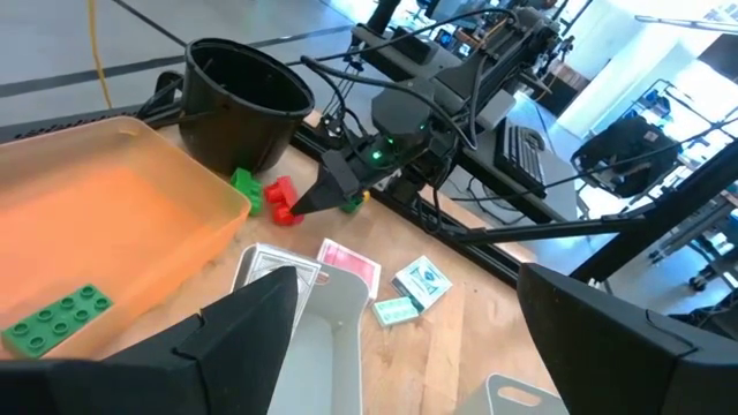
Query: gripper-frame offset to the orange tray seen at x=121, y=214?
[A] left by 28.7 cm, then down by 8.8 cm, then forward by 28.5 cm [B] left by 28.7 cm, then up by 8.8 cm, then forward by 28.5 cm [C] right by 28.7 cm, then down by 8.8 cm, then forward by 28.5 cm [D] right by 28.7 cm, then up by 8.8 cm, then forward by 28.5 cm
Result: [A]
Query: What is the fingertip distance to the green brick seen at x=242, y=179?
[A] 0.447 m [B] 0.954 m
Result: [A]
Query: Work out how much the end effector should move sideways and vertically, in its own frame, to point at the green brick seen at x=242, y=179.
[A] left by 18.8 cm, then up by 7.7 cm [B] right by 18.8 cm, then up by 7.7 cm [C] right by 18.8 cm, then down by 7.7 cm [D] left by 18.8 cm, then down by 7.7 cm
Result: [D]
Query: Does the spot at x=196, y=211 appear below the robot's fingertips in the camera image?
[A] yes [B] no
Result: [B]
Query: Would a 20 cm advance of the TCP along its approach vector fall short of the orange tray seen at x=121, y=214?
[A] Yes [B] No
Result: [A]
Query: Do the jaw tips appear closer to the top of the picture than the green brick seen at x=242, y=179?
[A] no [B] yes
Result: [A]
